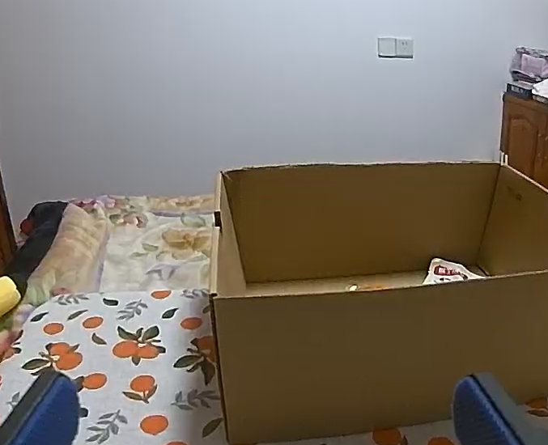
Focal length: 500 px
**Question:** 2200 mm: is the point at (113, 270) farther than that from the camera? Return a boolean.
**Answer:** false

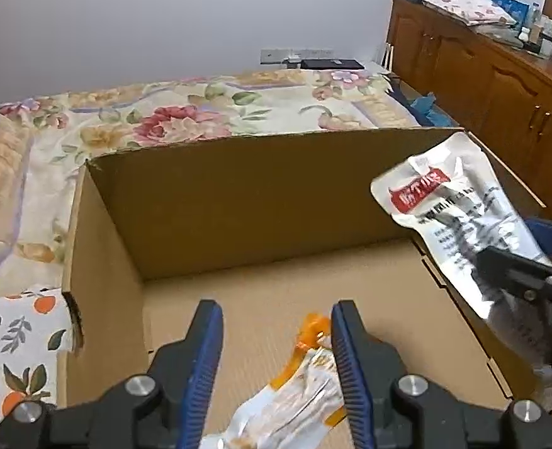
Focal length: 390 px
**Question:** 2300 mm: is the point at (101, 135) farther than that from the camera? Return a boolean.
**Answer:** false

